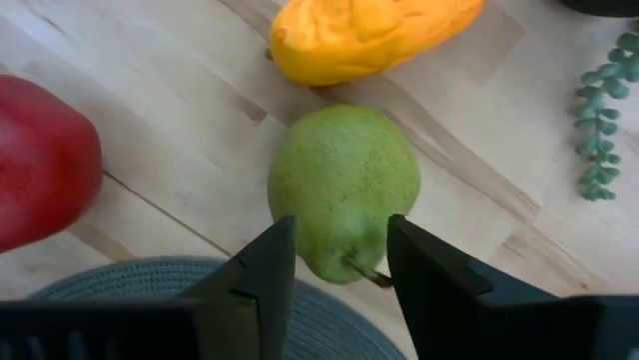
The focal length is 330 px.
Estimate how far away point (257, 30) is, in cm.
19.3
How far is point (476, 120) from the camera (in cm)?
20.6
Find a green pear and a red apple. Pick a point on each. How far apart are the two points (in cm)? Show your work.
Green pear: pixel (344, 190), depth ≈ 13.4 cm
Red apple: pixel (44, 160), depth ≈ 13.5 cm
Offset in the image plane ≈ 12.6 cm
Depth offset = 13.5 - 13.4 = 0.1 cm
Straight-line distance = √(offset in the image plane² + depth offset²) = √(12.6² + 0.1²) = 12.6 cm
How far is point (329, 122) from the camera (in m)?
0.147
